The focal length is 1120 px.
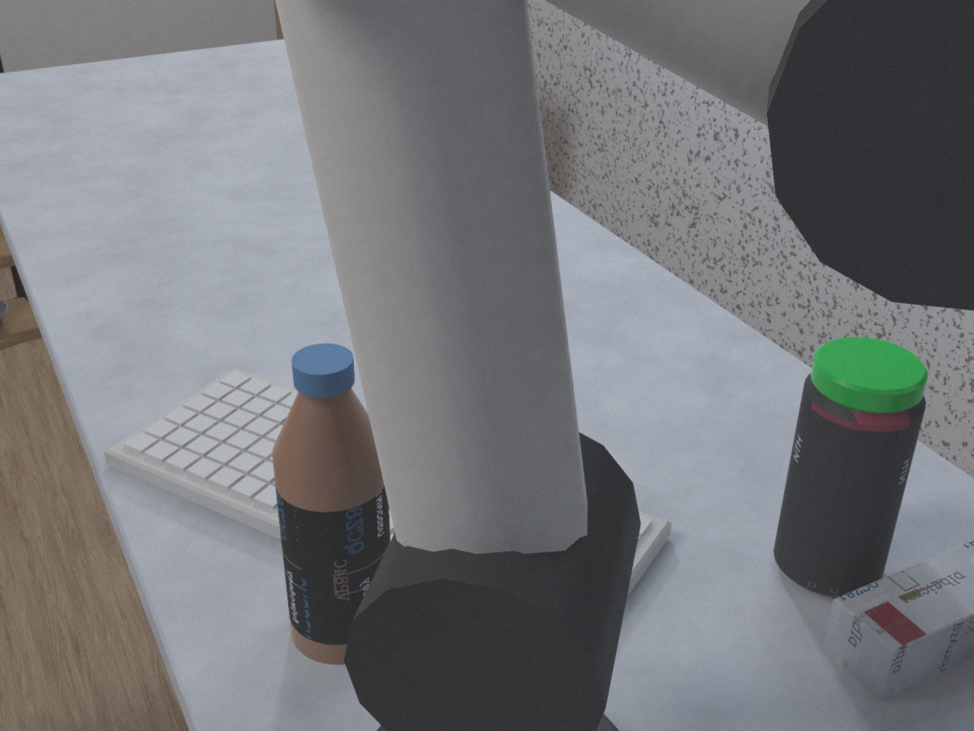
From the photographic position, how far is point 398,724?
16.96 inches

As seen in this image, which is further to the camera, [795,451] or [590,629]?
[795,451]

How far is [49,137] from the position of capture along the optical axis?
1.32m

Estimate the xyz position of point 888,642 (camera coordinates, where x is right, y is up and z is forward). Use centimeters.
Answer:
(20.7, -14.3, 58.1)

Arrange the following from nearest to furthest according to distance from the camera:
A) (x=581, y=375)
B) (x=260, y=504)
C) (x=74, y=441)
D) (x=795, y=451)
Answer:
(x=795, y=451) < (x=260, y=504) < (x=581, y=375) < (x=74, y=441)

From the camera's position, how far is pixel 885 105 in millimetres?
272

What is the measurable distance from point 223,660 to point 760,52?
0.46 metres

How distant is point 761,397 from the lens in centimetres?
85.1

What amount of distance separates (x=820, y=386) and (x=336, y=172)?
0.36m

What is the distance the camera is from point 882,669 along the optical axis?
58.7 cm

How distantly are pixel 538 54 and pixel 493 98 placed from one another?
1.34m

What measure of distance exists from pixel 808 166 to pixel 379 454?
7.65 inches

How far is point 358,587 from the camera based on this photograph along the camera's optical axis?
0.59 metres

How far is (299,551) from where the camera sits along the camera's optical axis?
0.58 meters

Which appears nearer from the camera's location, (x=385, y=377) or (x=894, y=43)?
(x=894, y=43)

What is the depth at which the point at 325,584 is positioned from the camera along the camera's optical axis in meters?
0.58

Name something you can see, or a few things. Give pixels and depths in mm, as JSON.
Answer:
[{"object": "bottle", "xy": [328, 502], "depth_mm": 557}]

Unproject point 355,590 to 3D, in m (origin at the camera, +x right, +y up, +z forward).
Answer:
(-0.069, -0.118, 0.590)
